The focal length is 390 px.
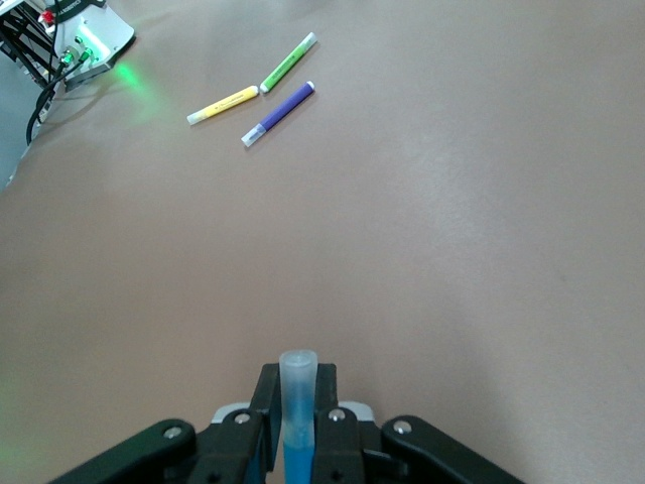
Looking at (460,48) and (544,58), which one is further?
(460,48)

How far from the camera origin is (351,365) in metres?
0.331

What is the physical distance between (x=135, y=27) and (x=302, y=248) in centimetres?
104.2

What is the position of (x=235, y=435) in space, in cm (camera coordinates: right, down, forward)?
(-2.5, 5.4, 10.9)

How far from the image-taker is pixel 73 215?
0.657 meters

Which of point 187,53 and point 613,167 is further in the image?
point 187,53

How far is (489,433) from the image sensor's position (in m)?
0.267

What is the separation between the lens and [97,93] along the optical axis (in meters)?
0.927

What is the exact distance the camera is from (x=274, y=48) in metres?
0.688

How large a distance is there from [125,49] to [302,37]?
62.3 centimetres

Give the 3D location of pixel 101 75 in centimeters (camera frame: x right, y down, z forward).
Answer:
(-57.0, -43.0, 98.6)

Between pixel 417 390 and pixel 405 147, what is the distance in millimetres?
261

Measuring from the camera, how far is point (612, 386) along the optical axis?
25.4 cm

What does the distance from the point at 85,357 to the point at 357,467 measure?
48.4cm

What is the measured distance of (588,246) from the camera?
0.306m

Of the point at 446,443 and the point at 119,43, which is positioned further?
the point at 119,43

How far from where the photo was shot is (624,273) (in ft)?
0.938

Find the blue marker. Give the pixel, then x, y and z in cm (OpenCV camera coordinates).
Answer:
(298, 413), at (-1.0, 6.5, 14.8)
